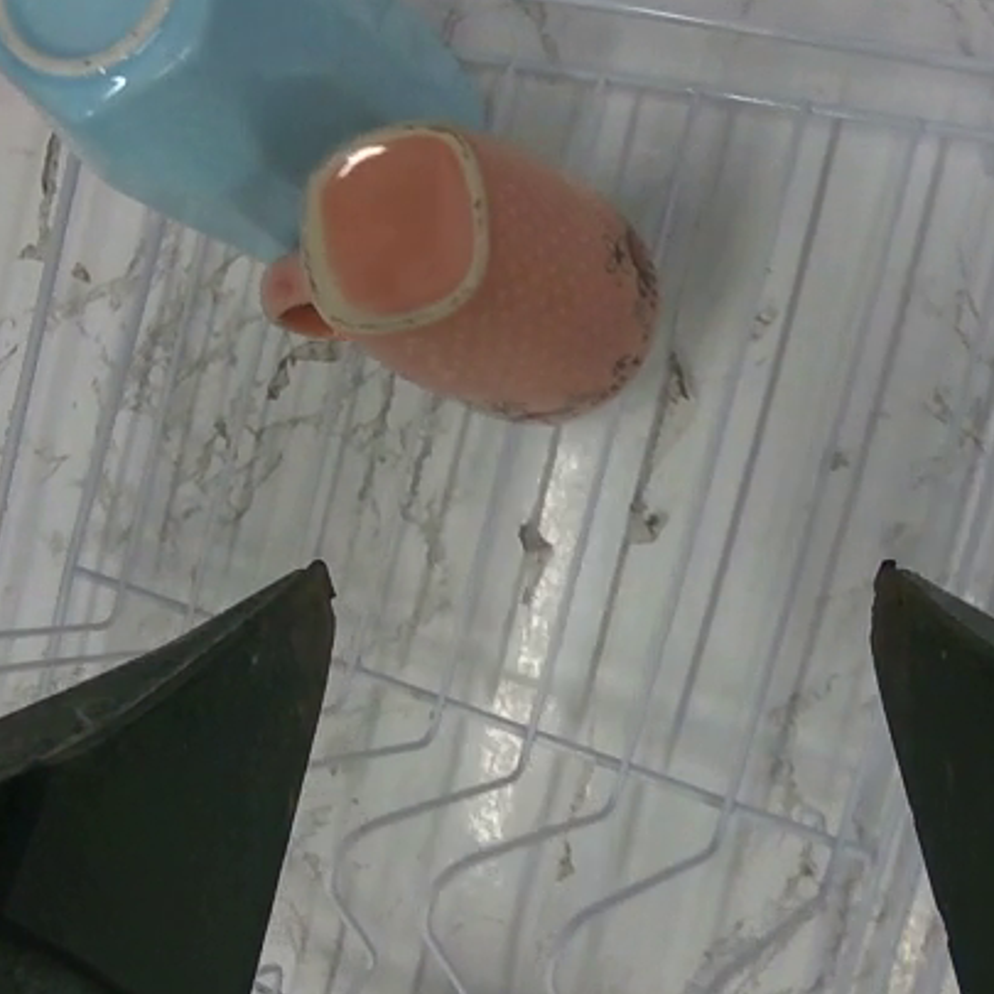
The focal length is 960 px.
If the blue cup at x=182, y=15 and the orange tumbler at x=487, y=276 exchange spots in this image, where does the blue cup at x=182, y=15 sit relative to the orange tumbler at x=487, y=276, left or right?

right

Camera's view: is rightward or leftward the way to push the orange tumbler at x=487, y=276 so it ends up touching the blue cup at x=182, y=15?

leftward

Sorting by position in the frame with the lowest in the image listed first, which of the blue cup at x=182, y=15 or the orange tumbler at x=487, y=276 comes first?

the orange tumbler

Looking from the bottom of the picture upward, is the blue cup at x=182, y=15 seen earlier than the orange tumbler at x=487, y=276?

no

